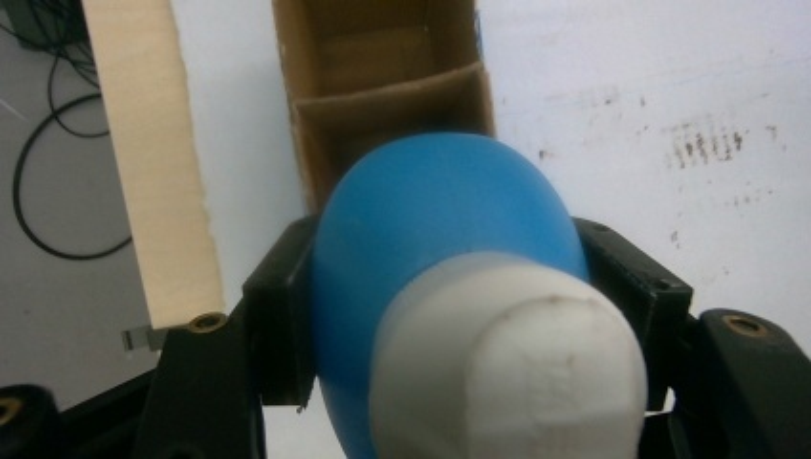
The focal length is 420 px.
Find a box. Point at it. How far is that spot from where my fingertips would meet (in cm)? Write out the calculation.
Where the fingertips would meet: at (441, 257), depth: about 11.4 cm
Box: at (383, 71), depth: about 36.3 cm
Ahead = object depth - fingertip depth = 36.3 - 11.4 = 24.9 cm
Right of the fingertips: about -2.9 cm
Down from the fingertips: about -14.6 cm
Straight-line distance = sqrt(ahead^2 + right^2 + down^2) = sqrt(24.9^2 + (-2.9)^2 + (-14.6)^2) = 29.0 cm
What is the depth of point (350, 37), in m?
0.360
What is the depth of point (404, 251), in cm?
7.5
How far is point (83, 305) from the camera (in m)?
1.127
